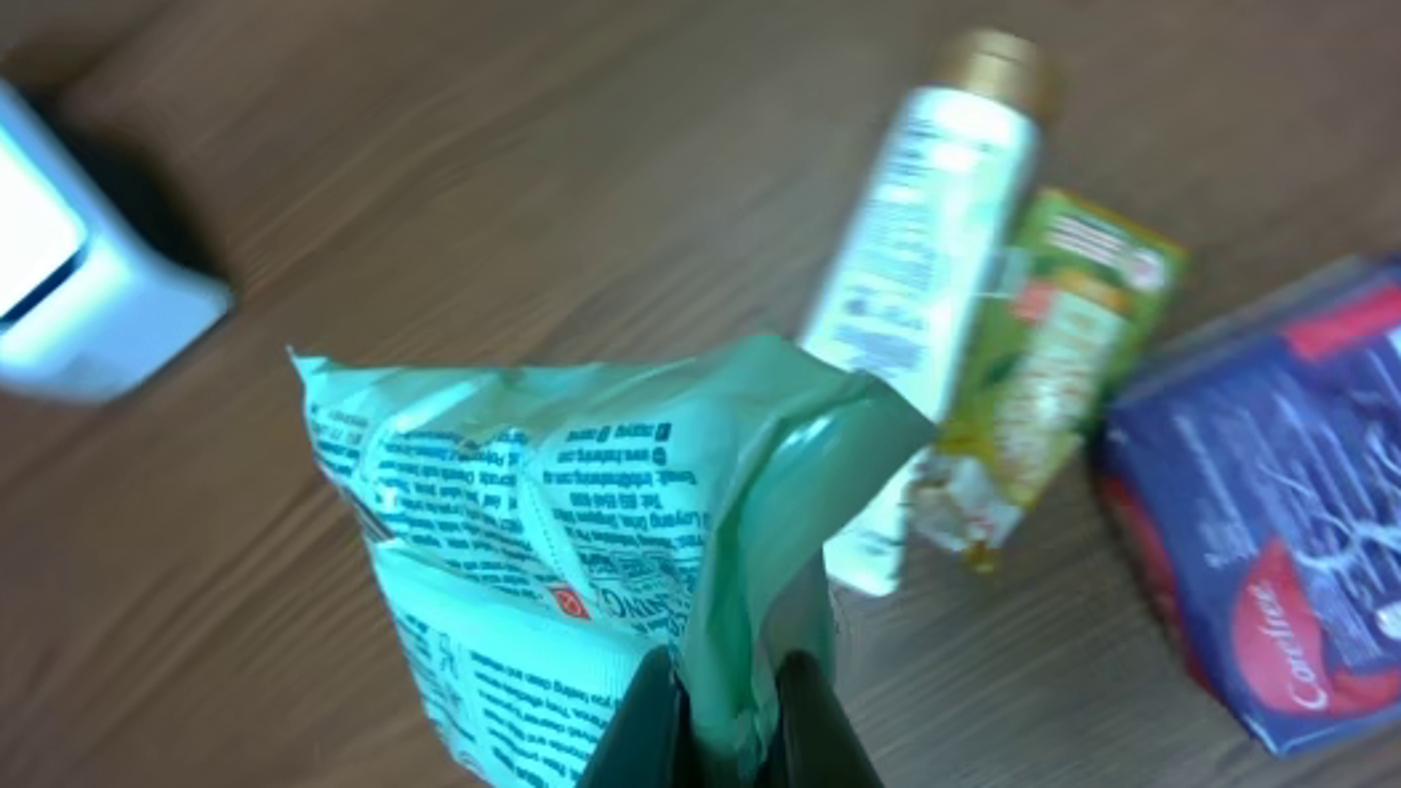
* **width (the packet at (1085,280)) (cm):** 4.6
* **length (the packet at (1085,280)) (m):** 0.131
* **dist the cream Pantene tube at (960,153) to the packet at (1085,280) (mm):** 64
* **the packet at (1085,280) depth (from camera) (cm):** 29.5
